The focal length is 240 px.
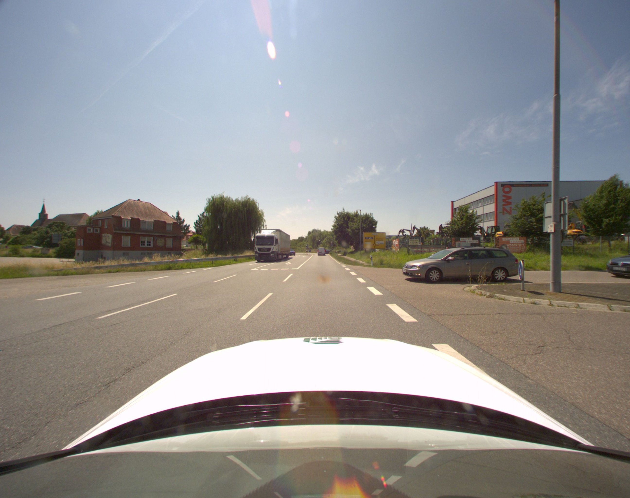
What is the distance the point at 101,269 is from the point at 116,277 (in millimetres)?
5406

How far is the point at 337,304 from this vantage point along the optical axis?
6.35 metres

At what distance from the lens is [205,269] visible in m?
17.6

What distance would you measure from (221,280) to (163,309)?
5971 mm

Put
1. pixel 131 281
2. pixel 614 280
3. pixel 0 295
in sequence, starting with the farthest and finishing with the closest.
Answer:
pixel 131 281, pixel 614 280, pixel 0 295

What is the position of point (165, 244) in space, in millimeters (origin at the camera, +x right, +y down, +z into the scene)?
(-34395, -603, 52697)

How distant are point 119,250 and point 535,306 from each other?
2321 inches

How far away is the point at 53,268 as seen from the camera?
56.6 ft

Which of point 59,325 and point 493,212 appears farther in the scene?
point 493,212

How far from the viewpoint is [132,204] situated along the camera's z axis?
50.2 meters

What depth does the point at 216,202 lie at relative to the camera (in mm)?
51132

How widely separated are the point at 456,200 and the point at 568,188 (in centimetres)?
2076

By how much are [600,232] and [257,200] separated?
52032 mm

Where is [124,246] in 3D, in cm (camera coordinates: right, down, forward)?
(-3797, -23, 4589)

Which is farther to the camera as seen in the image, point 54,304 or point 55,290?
point 55,290

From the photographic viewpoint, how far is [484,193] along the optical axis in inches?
2011

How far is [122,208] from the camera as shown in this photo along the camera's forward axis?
156 ft

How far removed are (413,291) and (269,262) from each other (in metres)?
19.5

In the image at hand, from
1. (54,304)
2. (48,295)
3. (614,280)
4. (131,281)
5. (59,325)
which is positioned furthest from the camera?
(131,281)

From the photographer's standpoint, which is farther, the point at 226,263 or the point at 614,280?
the point at 226,263

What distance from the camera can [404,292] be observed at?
25.7 feet

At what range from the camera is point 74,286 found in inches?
425

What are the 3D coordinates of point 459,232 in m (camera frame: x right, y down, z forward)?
(15.06, -1.58, 25.27)
